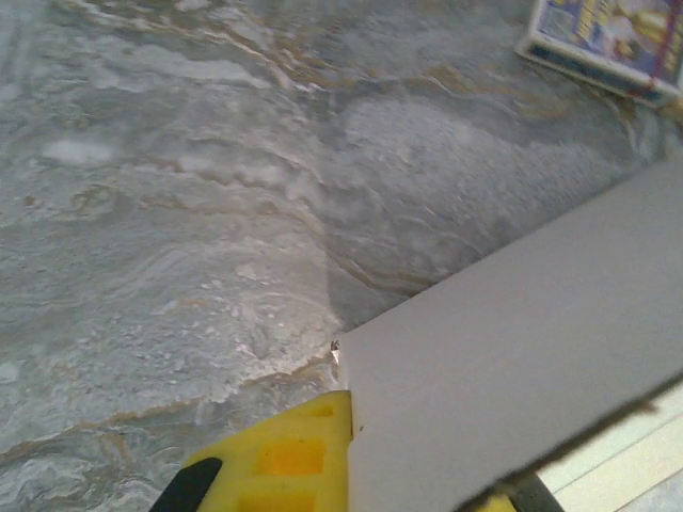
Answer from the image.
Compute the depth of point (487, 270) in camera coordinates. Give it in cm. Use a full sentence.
The z-distance from the camera to point (487, 270) is 19.3 centimeters.

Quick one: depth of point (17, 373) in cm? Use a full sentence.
From the lens, point (17, 373) is about 20.4 centimeters away.

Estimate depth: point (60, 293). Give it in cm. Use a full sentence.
Point (60, 293) is at a depth of 20.7 centimeters.

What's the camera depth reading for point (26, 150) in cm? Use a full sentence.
In this image, the depth of point (26, 150) is roughly 20.7 centimeters.

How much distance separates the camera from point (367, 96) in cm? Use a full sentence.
The z-distance from the camera to point (367, 96) is 22.3 centimeters.

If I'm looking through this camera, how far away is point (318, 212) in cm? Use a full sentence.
Point (318, 212) sits 21.9 centimeters from the camera.

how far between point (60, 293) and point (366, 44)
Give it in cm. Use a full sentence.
The distance separating point (60, 293) and point (366, 44) is roughly 20.4 centimeters.

